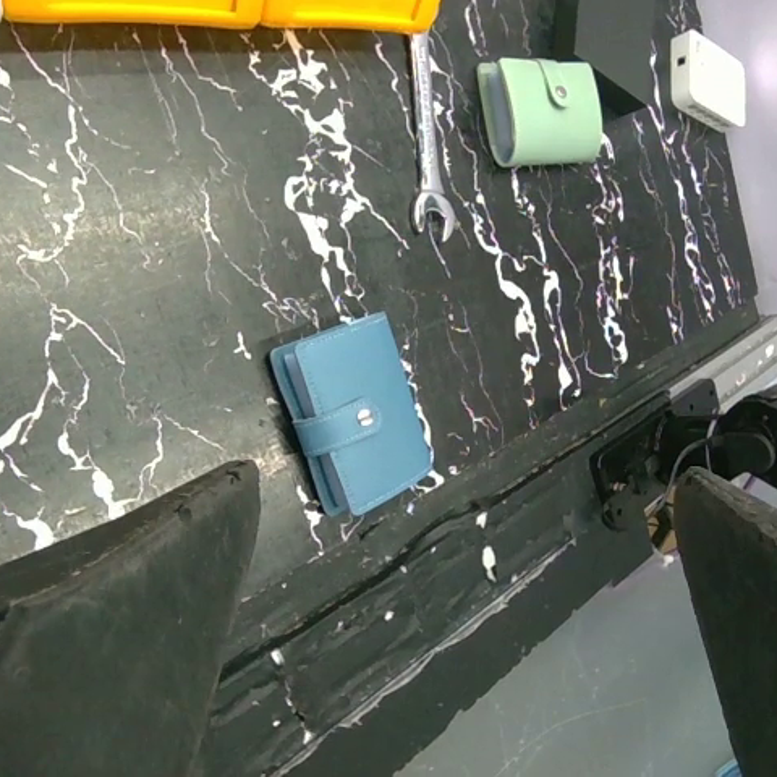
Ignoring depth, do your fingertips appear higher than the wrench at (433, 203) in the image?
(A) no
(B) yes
A
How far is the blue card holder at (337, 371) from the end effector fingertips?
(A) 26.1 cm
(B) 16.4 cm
A
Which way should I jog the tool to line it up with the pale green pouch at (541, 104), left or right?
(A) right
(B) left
A
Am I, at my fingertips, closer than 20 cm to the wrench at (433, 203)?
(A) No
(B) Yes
A
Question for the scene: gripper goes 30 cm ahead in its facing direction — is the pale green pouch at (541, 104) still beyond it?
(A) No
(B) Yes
B
